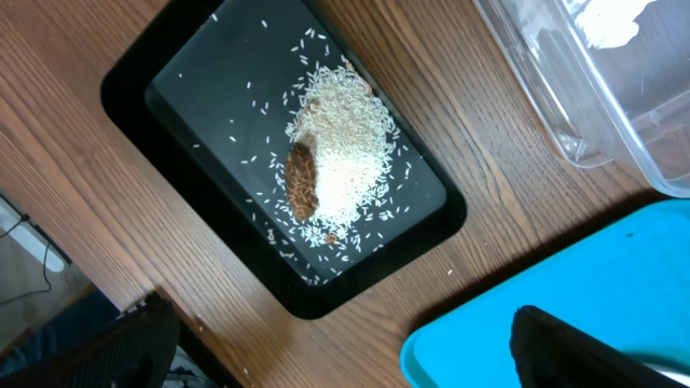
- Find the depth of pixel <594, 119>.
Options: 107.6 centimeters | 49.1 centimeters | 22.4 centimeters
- 22.4 centimeters
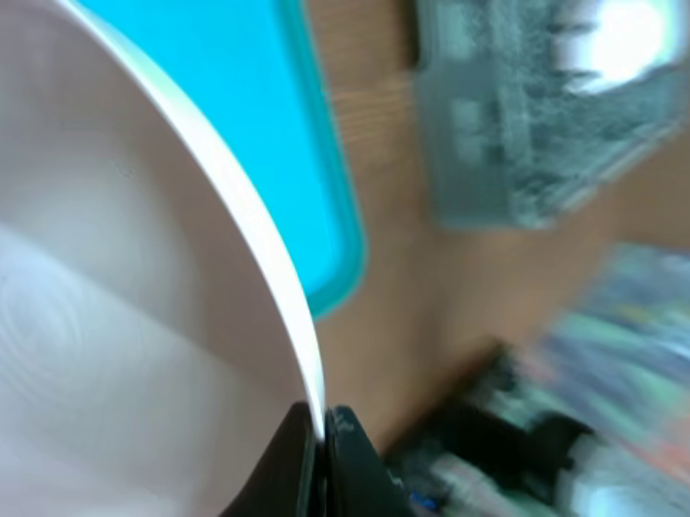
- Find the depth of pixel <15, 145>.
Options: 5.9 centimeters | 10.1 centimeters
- 10.1 centimeters
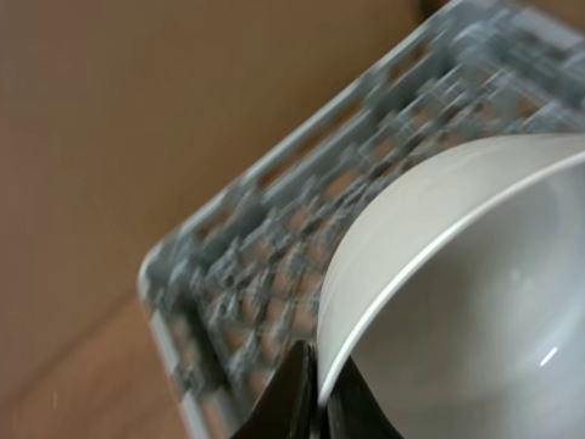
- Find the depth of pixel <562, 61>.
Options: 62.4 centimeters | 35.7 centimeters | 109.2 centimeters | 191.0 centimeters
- 35.7 centimeters
